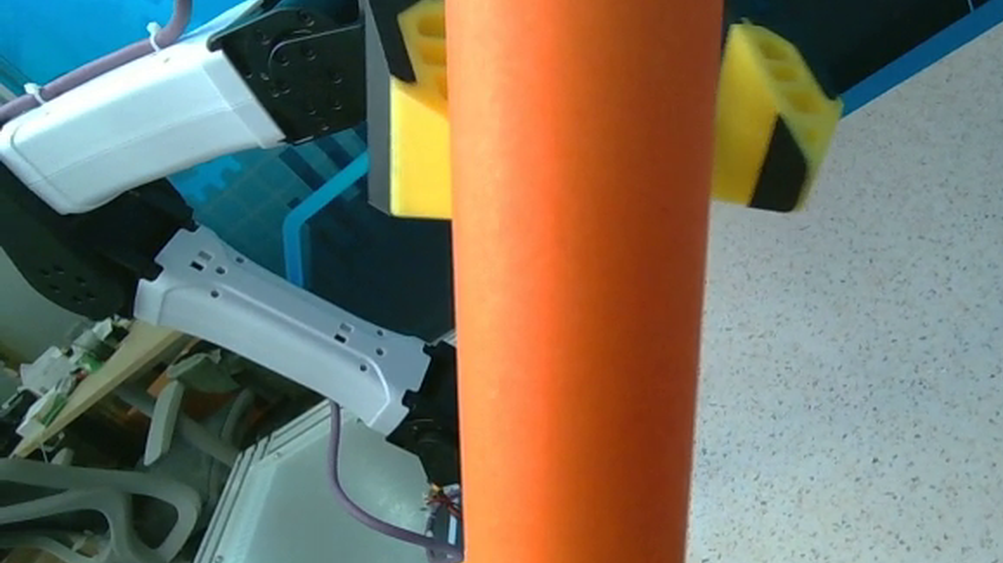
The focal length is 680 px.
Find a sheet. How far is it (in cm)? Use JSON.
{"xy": [581, 260], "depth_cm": 4.3}
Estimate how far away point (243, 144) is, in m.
0.337
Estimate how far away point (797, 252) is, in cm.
58.6
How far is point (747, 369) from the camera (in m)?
0.535
